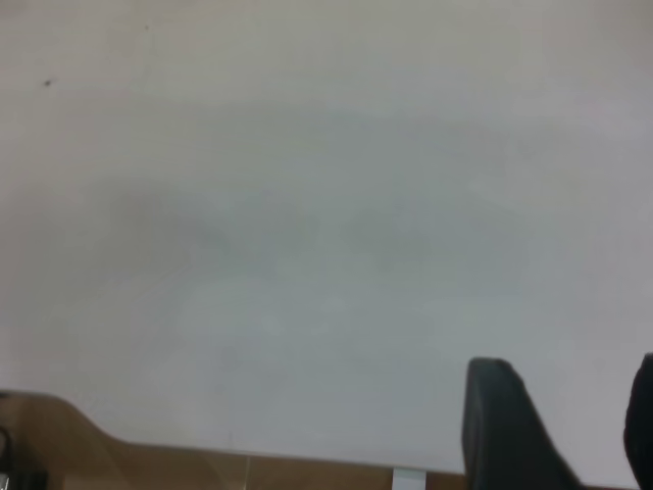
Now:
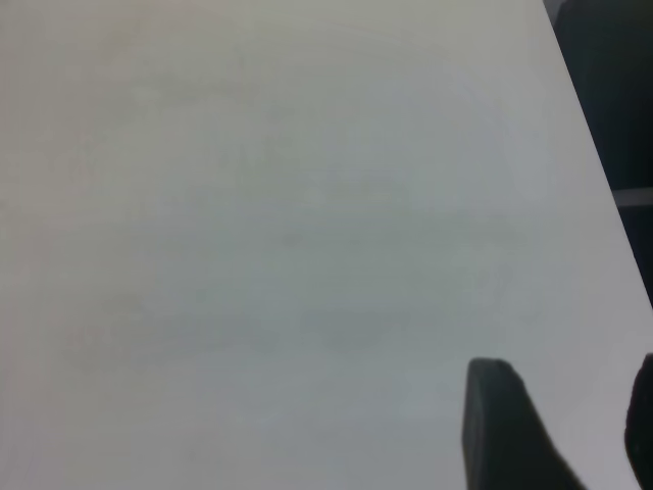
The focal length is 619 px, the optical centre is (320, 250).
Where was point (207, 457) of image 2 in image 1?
[243, 366]
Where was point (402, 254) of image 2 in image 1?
[466, 187]
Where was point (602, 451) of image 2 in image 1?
hidden
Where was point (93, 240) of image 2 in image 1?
[147, 131]
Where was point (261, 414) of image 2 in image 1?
[301, 332]
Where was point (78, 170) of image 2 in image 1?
[137, 54]
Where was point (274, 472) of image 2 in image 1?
[308, 389]
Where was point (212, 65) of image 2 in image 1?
out of view
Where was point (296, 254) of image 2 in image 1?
[354, 173]
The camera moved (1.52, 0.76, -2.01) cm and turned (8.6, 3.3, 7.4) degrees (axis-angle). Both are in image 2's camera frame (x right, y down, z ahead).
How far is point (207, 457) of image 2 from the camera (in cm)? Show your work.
Same point in image 1: (243, 366)
Lens distortion: small
Without the rotation = (243, 366) rotated by (-8.6, -3.3, -7.4) degrees = (225, 479)
Shift in y = 479 - 457 = 22 px
Pixels from centre = 479 - 250 = 229 px
Depth = (focal length · move down - pixels from centre · move ahead) / shift = (619 · 0.76 - 229 · (-2.01)) / 22 = (470.44 - (-460.29)) / 22 = 930.73 / 22 = 42.3 cm
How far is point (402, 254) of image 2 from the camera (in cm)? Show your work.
Same point in image 1: (466, 187)
Lens distortion: small
Without the rotation = (466, 187) rotated by (-8.6, -3.3, -7.4) degrees = (425, 264)
Shift in x = 425 - 402 = 23 px
Pixels from centre = 425 - 320 = 105 px
Depth = (focal length · move right - pixels from centre · move ahead) / shift = (619 · 1.52 - 105 · (-2.01)) / 23 = (940.88 - (-211.05)) / 23 = 1151.93 / 23 = 50.1 cm
